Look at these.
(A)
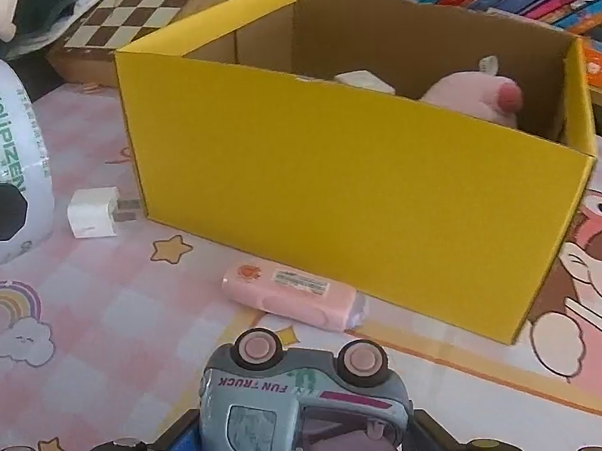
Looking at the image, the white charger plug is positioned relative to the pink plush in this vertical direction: down.
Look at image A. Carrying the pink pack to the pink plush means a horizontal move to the right in the frame.
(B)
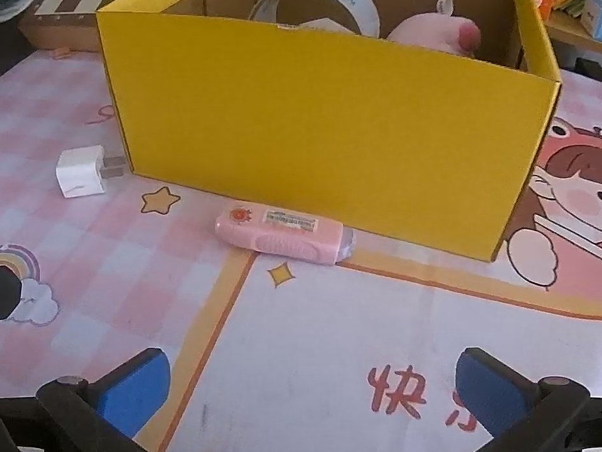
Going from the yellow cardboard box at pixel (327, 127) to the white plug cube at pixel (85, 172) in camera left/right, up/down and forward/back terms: 14.9 centimetres left, 1.2 centimetres down and 4.7 centimetres forward.
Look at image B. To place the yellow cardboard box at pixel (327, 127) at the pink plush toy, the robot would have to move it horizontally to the right in the image.
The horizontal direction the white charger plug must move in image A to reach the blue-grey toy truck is right.
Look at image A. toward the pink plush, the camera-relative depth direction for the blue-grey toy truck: farther
